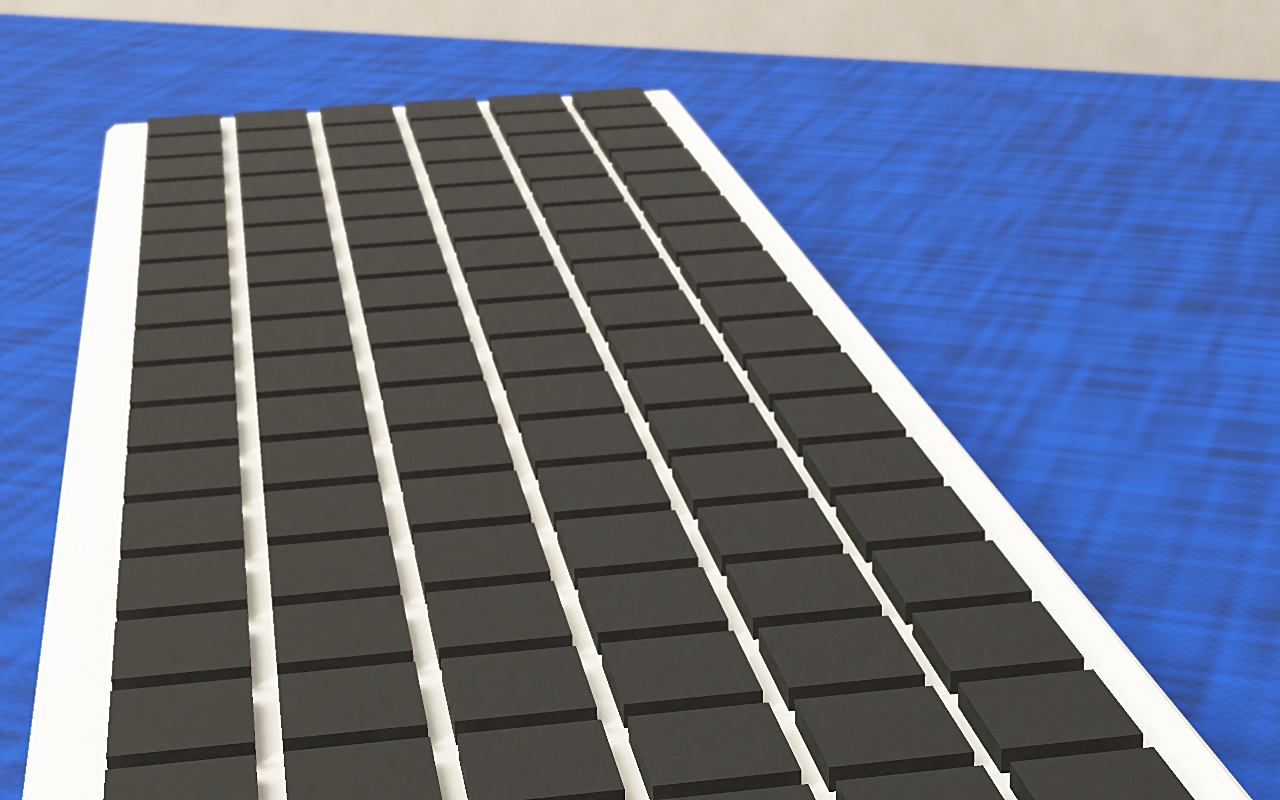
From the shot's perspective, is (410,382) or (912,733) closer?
(912,733)

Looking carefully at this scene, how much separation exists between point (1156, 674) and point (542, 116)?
0.844 ft

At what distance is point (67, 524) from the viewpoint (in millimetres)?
337

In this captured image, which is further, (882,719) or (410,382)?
(410,382)

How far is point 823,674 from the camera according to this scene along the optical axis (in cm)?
28.2

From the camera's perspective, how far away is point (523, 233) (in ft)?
1.49

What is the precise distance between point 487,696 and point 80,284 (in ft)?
0.77

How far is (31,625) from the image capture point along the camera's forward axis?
13.36 inches

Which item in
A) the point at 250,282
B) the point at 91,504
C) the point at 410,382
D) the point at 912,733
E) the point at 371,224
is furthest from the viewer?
the point at 371,224

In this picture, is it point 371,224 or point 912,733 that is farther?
point 371,224

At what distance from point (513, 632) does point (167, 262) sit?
17.4cm

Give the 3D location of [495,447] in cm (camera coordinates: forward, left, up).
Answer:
(35.2, 2.1, -0.7)

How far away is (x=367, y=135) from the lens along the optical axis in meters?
0.53

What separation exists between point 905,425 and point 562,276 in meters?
0.09

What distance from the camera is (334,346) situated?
0.40 metres

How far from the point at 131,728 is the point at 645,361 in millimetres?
132

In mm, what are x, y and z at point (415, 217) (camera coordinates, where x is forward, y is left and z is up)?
(465, 42, 34)

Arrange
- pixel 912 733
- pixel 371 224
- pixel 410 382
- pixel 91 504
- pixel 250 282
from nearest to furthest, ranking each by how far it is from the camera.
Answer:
pixel 912 733
pixel 91 504
pixel 410 382
pixel 250 282
pixel 371 224

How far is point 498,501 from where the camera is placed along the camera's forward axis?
0.33m

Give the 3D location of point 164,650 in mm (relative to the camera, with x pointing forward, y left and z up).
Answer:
(292, 56, -30)

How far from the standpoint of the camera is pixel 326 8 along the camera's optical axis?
2425 millimetres

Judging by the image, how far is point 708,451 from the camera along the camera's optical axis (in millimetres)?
350

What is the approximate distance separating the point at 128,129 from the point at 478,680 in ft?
0.98
